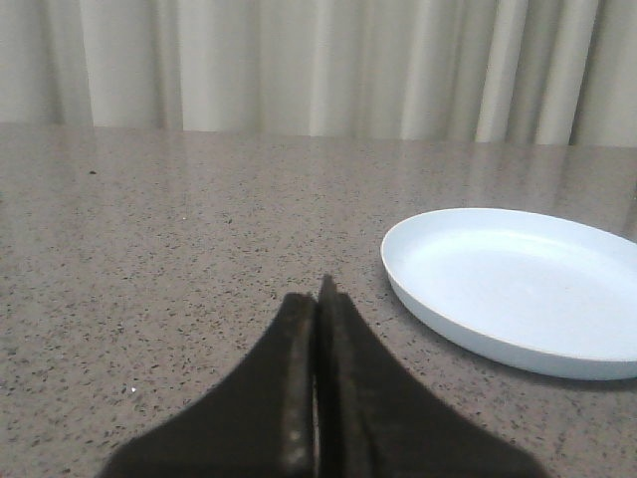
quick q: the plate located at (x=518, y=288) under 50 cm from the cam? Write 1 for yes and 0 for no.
1

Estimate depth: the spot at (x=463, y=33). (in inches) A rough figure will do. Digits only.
26

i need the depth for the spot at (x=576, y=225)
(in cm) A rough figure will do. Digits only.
37

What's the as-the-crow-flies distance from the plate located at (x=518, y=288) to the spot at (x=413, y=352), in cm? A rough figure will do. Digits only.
10

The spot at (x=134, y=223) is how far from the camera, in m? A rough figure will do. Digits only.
0.39

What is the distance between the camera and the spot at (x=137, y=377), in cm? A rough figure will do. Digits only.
23

